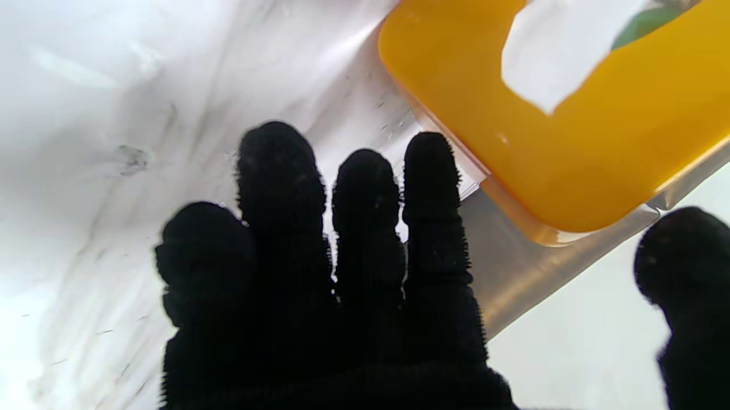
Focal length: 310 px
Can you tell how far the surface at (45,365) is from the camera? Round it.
The depth is 18 cm.

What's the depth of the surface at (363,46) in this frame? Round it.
Estimated at 13 cm.

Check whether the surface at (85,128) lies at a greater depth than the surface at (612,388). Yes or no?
No

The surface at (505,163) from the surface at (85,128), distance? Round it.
About 13 cm apart.

